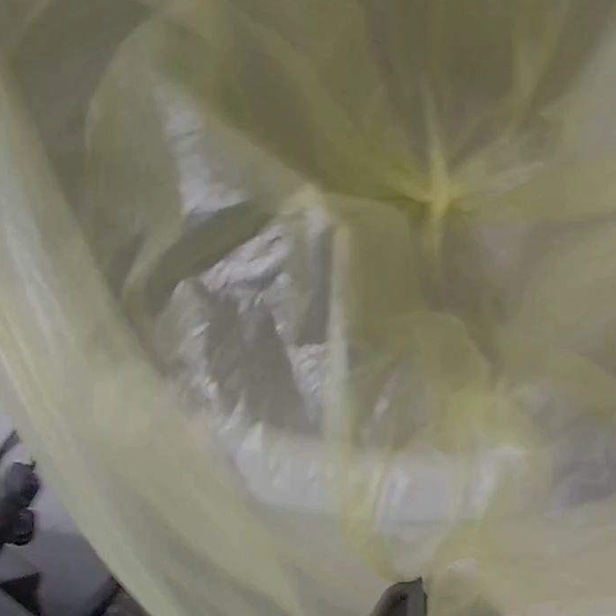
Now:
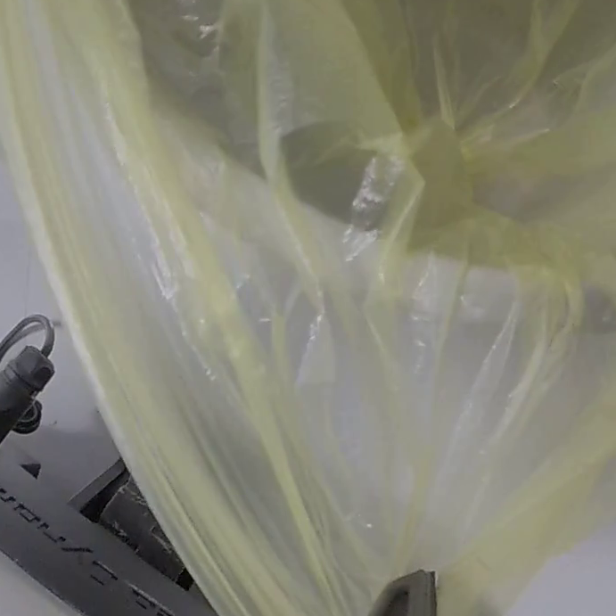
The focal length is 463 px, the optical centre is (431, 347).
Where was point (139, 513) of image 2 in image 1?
out of view
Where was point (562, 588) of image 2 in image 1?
out of view
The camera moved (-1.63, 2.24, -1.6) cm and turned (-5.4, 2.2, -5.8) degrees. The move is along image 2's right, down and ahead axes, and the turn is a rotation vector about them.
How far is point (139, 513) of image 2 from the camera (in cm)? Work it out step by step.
Same point in image 1: out of view, so can't triangulate
Depth ≈ 20.3 cm
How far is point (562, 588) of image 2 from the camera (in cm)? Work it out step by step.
Same point in image 1: out of view, so can't triangulate
Depth ≈ 38.0 cm
